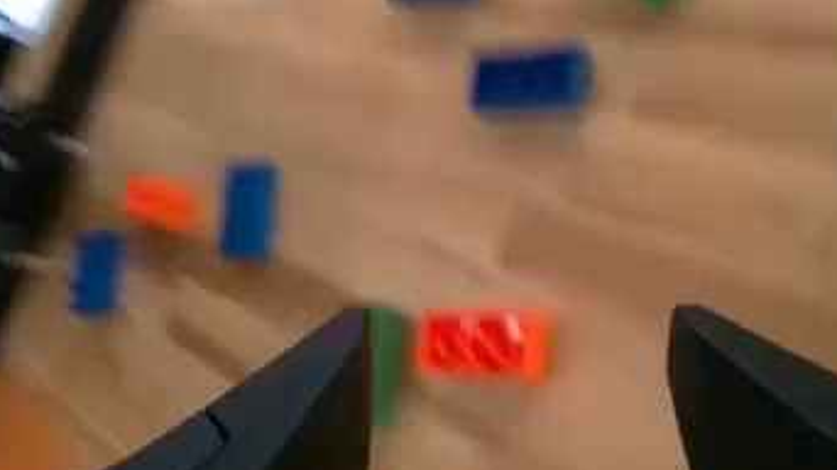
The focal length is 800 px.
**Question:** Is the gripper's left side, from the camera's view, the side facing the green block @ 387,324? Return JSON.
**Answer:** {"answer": "yes"}

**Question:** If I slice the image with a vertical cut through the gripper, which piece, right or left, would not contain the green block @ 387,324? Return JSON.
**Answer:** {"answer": "right"}

